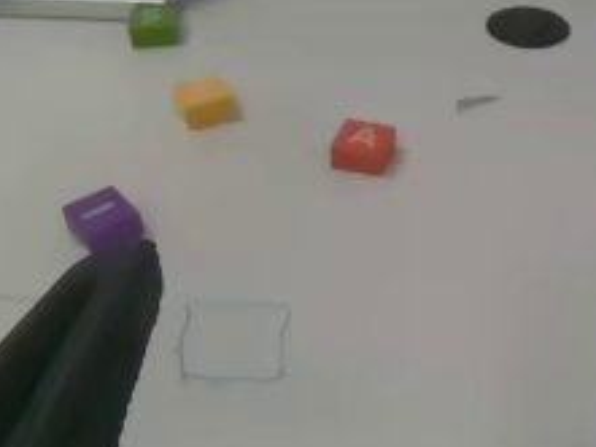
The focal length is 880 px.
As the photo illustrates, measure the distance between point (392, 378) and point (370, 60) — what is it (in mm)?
275

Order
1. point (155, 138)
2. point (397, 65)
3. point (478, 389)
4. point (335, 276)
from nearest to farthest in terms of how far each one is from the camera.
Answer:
point (478, 389) → point (335, 276) → point (155, 138) → point (397, 65)

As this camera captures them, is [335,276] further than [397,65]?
No

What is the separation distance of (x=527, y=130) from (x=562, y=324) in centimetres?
16.1

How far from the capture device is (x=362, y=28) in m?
0.63

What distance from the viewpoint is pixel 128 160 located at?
0.53 metres

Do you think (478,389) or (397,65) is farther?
(397,65)

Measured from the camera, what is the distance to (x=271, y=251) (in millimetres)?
459

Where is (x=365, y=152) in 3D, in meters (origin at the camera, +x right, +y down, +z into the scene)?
(0.039, -0.039, 0.496)

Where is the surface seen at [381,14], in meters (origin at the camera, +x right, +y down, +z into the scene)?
(0.062, -0.148, 0.642)

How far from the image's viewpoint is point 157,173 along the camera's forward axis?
516 millimetres

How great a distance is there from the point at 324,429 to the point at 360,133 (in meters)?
0.20

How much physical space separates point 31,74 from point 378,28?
0.766 feet

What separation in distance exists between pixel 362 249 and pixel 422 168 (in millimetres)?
76

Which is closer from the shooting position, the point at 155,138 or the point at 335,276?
the point at 335,276

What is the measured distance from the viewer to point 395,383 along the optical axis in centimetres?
38.6

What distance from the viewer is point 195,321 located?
426 mm

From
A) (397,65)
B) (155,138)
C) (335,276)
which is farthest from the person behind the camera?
(397,65)

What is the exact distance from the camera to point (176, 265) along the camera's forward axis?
0.46 m

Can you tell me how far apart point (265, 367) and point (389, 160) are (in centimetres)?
16.7

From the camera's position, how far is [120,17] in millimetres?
651

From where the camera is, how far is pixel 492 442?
1.170 feet

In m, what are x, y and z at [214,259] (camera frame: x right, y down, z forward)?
(-0.041, 0.020, 0.458)
